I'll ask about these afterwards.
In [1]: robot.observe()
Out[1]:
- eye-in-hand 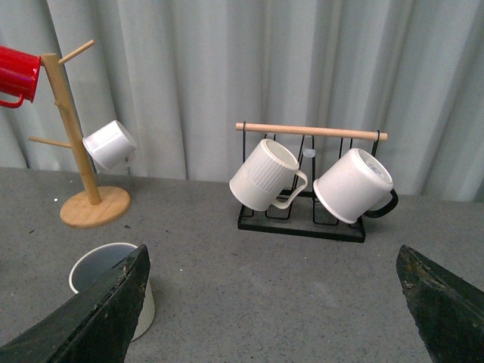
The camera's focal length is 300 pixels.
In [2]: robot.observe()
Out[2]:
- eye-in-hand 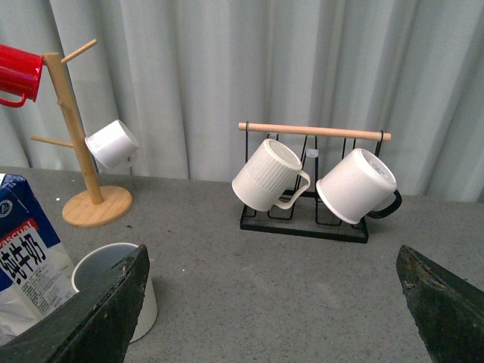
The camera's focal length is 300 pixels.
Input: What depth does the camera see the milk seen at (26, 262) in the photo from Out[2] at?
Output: 29.9 centimeters
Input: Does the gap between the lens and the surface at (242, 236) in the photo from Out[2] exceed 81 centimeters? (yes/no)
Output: no
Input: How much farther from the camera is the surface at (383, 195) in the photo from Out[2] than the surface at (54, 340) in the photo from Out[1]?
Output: 37.9 centimeters
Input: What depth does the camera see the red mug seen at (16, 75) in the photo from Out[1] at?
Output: 42.6 centimeters
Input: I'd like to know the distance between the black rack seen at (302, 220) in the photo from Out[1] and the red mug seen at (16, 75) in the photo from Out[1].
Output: 51.0 centimeters
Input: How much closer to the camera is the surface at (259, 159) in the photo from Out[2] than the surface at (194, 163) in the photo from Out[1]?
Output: 22.2 centimeters
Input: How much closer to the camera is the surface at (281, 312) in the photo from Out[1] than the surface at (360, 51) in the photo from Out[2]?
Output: 13.9 centimeters
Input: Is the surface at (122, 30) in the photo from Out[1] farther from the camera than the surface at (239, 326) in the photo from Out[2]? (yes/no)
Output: yes
